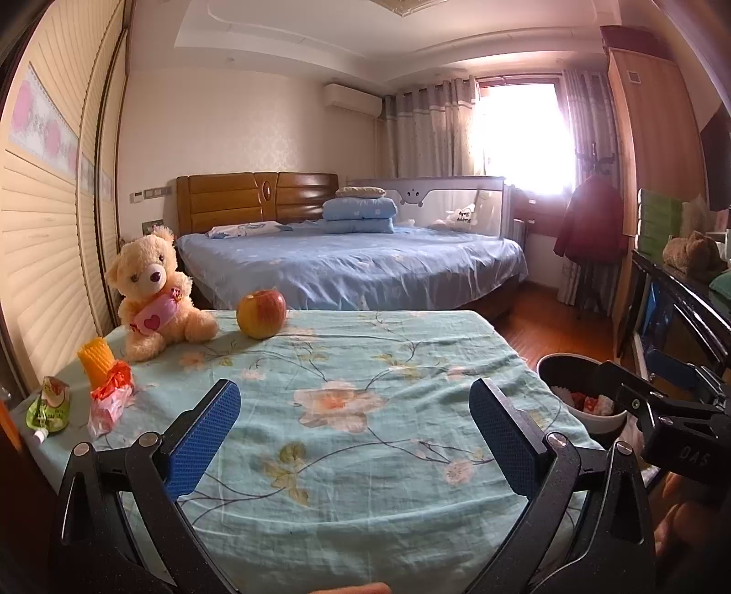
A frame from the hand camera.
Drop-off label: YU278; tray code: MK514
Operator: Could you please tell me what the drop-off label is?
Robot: It is YU278.
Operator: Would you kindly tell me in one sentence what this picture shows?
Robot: It shows a bedroom seen from behind a black two-jawed gripper, with a plush bear and an apple on a cloth-covered surface in front of a bed.
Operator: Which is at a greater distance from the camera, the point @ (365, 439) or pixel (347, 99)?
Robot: pixel (347, 99)
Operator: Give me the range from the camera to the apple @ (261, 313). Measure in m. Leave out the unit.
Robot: 0.46
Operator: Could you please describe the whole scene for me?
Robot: The view looks over a surface covered with a pale green floral cloth, where a plush bear, an apple and a few small colourful items sit towards the left. Behind it is a bedroom with a blue-covered bed, folded bedding and a bright curtained window. Two black gripper jaws with blue pads reach in from the bottom of the picture.
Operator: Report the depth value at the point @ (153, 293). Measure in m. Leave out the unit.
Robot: 0.38
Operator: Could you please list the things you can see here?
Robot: A plush bear, an apple, a green pouch, a bed, folded bedding, curtains, a wall air conditioner, a bin and a gripper.
